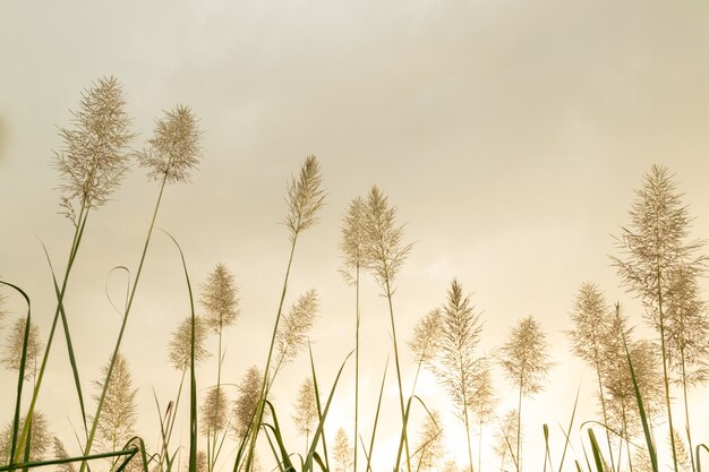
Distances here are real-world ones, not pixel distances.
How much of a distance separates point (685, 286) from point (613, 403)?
2380 mm

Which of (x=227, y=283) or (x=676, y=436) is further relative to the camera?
(x=676, y=436)

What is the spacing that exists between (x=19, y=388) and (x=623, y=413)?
559cm

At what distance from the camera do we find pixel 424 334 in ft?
19.5

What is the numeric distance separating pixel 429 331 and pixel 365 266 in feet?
6.20

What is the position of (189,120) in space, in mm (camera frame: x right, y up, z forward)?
(-1312, 920, 3859)

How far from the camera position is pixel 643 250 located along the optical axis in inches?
161

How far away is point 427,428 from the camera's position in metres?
12.7

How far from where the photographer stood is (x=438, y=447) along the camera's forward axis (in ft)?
39.0

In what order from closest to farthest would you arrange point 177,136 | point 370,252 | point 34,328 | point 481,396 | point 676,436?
point 177,136 < point 370,252 < point 481,396 < point 34,328 < point 676,436

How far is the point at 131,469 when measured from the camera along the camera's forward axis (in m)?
7.79

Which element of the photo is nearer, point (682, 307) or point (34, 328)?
point (682, 307)

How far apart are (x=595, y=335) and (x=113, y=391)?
23.5 ft

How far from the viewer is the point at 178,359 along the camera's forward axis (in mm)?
7750

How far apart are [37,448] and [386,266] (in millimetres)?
10336

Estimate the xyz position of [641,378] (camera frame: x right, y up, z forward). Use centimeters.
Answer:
(321, -160, 542)

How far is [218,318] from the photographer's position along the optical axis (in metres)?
6.46

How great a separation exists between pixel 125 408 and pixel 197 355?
175 centimetres

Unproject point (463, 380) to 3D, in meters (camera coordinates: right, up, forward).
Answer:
(1.14, -1.51, 5.04)

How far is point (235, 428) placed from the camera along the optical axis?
8945 mm

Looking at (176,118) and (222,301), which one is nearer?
(176,118)

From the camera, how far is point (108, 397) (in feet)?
25.0

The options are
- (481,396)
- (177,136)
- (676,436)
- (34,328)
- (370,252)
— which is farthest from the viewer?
(676,436)
